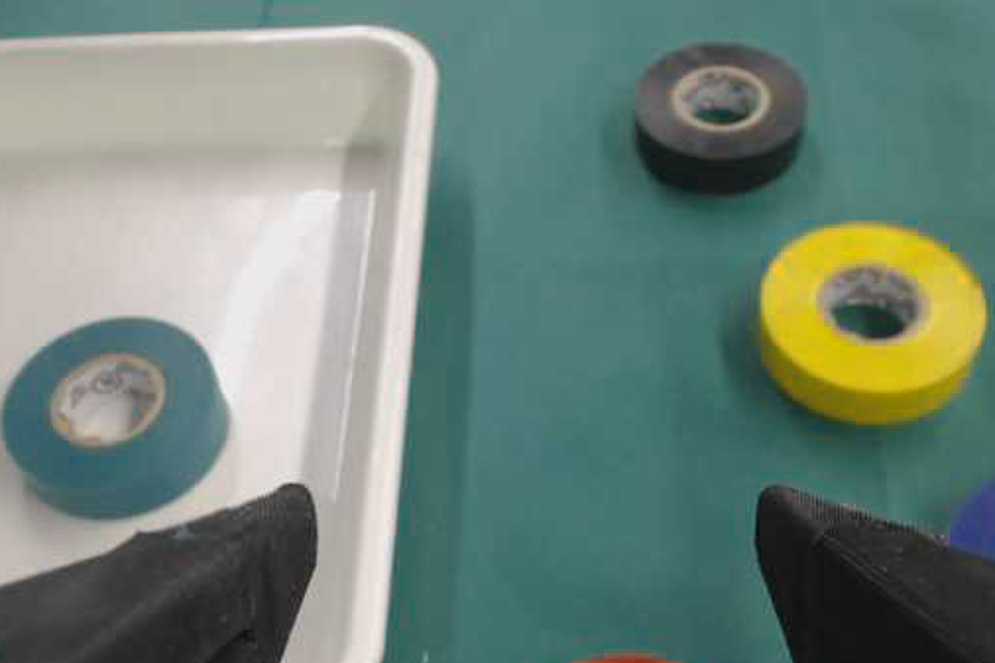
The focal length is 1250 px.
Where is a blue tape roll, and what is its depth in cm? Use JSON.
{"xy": [115, 414], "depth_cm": 43.1}
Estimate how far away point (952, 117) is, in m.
0.498
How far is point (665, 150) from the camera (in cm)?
47.5
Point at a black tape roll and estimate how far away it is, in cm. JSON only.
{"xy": [722, 109], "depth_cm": 50.0}
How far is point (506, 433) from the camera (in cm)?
42.4
